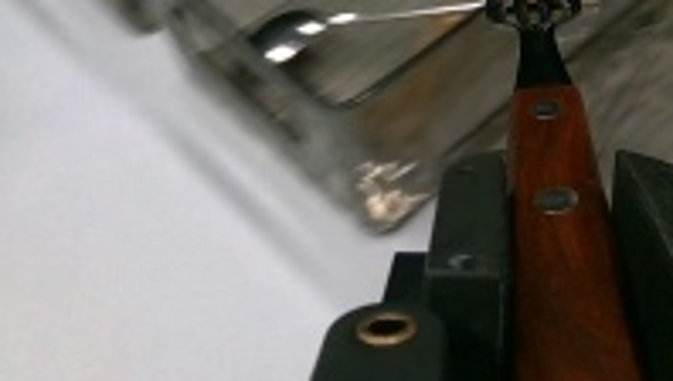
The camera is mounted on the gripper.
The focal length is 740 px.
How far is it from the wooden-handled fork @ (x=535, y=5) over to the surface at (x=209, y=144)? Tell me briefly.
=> Best guess: 20.3 centimeters.
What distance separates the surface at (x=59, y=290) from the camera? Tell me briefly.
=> Around 31.5 centimeters.
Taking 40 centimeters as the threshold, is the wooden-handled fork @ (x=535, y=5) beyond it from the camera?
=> no
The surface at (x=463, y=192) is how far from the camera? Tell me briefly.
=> 9.2 centimeters.
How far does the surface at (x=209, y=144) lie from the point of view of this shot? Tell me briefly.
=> Depth: 34.3 centimeters.
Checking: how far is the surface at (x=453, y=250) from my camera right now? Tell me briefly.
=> About 7.9 centimeters from the camera.
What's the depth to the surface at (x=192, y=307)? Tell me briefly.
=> Roughly 29.5 centimeters from the viewpoint.
